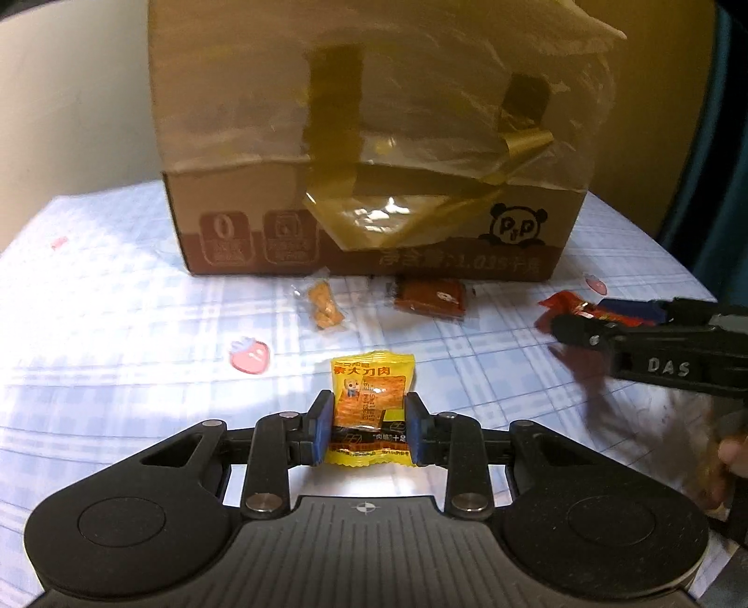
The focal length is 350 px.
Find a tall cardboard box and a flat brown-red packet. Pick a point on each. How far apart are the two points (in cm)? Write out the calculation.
Tall cardboard box: at (374, 141), depth: about 17.5 cm
Flat brown-red packet: at (433, 297), depth: about 23.5 cm
Gap across the image: about 9.3 cm
Depth gap = 23.5 - 17.5 = 6.0 cm
Distance = sqrt(gap across the image^2 + depth gap^2) = sqrt(9.3^2 + 6.0^2) = 11.1 cm
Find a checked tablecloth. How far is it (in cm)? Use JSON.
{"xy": [140, 291], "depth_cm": 22.9}
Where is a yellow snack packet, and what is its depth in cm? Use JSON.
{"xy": [371, 374], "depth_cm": 16.0}
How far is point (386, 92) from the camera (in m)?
0.157
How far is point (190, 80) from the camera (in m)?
0.140
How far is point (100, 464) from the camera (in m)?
0.131
